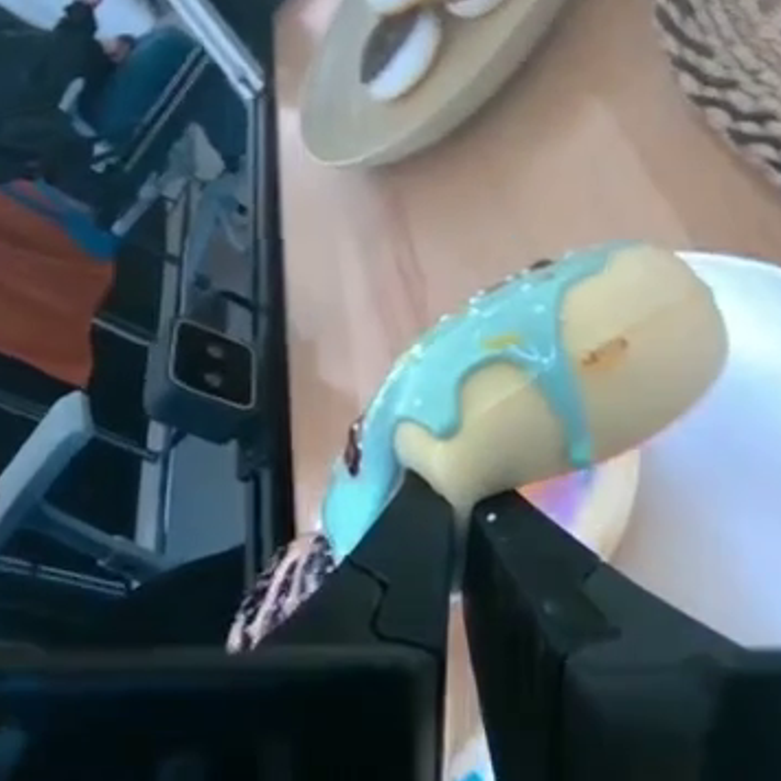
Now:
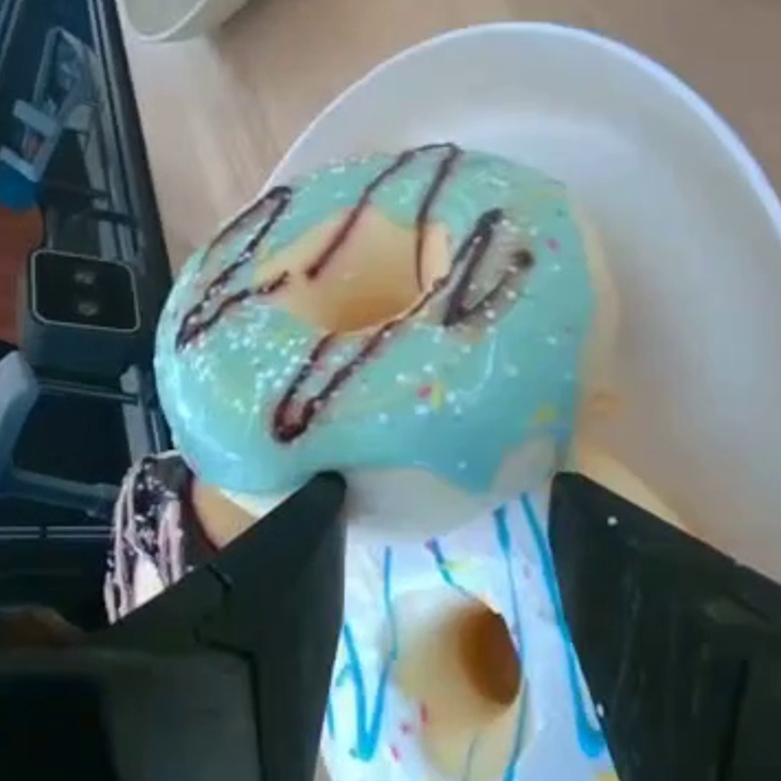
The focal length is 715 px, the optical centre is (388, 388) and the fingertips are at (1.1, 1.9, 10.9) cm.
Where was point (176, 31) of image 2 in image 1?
[351, 163]
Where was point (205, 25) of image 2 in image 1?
[372, 162]
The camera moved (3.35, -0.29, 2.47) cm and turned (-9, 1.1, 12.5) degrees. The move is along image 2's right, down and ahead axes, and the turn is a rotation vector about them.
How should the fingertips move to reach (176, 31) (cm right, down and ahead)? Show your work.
In image 1: (351, 163)
Lens distortion: small
Corrected for the turn = (351, 163) rotated by (9, -1.1, -12.5) degrees = (271, 49)
Shift in x = 271 - 176 = 95 px
Pixels from centre = 271 - 388 = -117 px
Depth = (focal length × move right - pixels from centre × move ahead) / shift = (715 × 3.35 - (-117) × 2.47) / 95 = (2395.25 - (-288.99)) / 95 = 2684.24 / 95 = 28.3 cm
Right of the camera ≈ -8.5 cm
Down from the camera ≈ -14.3 cm
Offset = (right, down, depth) - fingertips = (-8.5, -14.3, 28.3) - (1.1, 1.9, 10.9) = (-9.6, -16.2, 17.4) cm
If I closed now, would that point be between the fingertips? no
